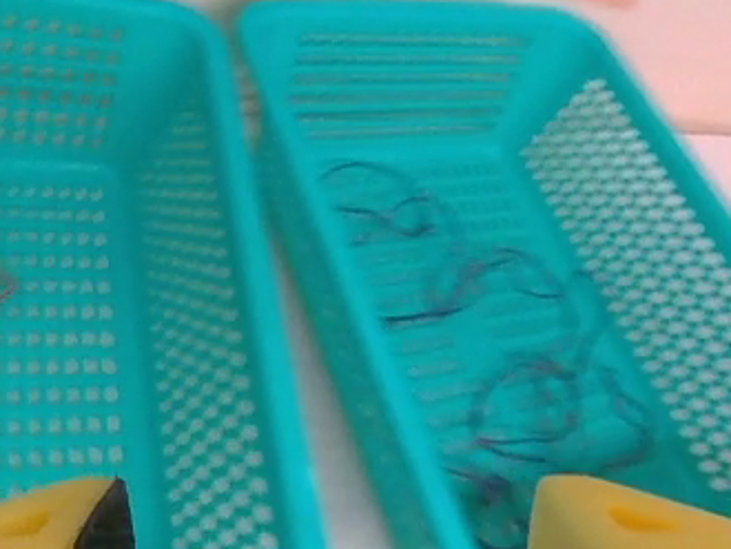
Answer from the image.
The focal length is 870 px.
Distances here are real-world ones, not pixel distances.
### Measure how far the spot at (125, 428) and the spot at (581, 91) are from each other. Round it.
Approx. 14 in.

### By what amount is the spot at (581, 91) deeper than the spot at (565, 525)? Round it.
Approx. 19 in.

### Estimate the distance between the camera and the spot at (260, 178). Round it.
Approx. 19 in.

### What's the front-to-back distance from the spot at (286, 474) to the spot at (705, 459), relative to the camera? Round it.
Approx. 8 in.

### How far is the spot at (125, 428) from where the picture was taken? Round it.
Approx. 16 in.

